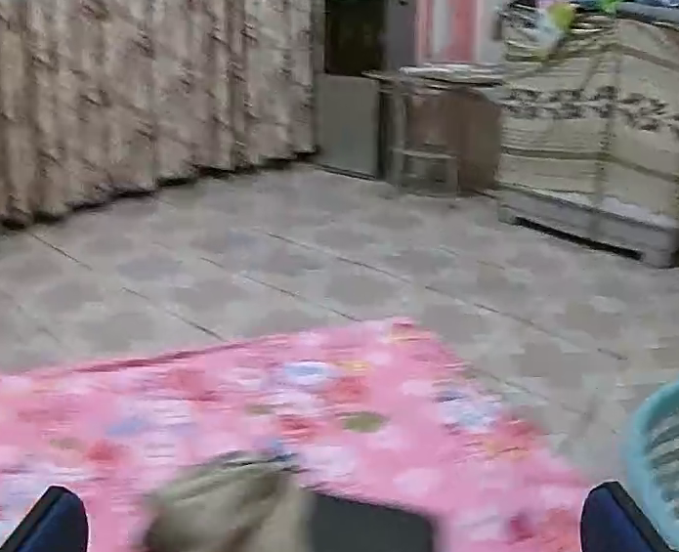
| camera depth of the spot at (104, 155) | 2.41 meters. |
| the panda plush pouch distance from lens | Not in this picture. |
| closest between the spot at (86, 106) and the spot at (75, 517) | The spot at (75, 517). |
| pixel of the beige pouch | (233, 532) |
